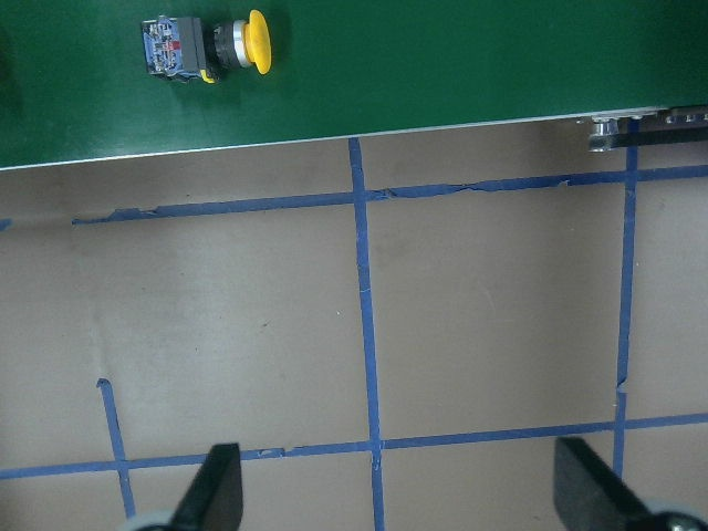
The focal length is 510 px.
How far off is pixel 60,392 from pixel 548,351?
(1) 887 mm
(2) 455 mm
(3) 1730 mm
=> (2)
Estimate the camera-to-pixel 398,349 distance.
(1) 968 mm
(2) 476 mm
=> (2)
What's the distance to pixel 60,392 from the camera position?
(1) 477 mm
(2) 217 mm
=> (1)
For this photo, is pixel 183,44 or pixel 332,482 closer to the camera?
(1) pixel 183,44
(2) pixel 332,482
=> (1)
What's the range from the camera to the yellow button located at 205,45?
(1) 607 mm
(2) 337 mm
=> (2)
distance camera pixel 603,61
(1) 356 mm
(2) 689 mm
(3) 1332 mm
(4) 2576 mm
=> (1)
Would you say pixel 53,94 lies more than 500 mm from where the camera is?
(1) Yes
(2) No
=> (2)
